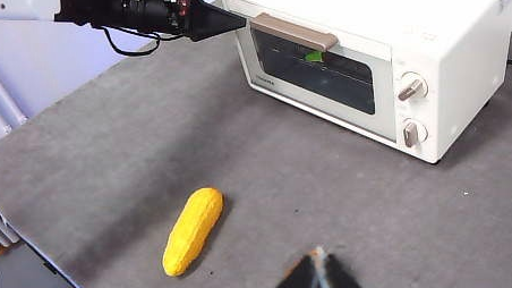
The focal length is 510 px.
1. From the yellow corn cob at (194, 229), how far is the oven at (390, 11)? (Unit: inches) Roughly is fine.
15 in
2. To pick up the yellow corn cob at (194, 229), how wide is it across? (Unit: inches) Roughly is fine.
2 in
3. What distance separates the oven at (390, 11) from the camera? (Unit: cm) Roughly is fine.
64 cm
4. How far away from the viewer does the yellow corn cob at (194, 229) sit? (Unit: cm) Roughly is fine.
66 cm
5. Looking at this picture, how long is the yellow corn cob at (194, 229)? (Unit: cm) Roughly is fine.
13 cm
